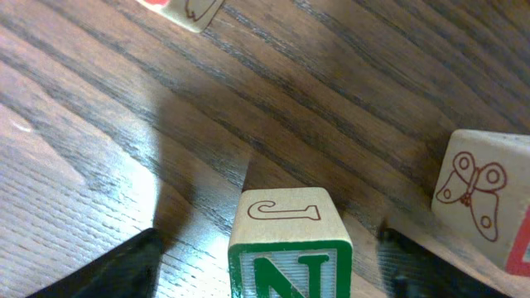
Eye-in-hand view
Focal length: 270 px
> From the wrist cam's point of view, where is the butterfly block seen at <481, 199> relative to the gripper's aim, horizontally and vertically?
Options: left by 58 millimeters, down by 29 millimeters | right by 58 millimeters, up by 29 millimeters | right by 58 millimeters, down by 29 millimeters | left by 58 millimeters, up by 29 millimeters
right by 58 millimeters, up by 29 millimeters
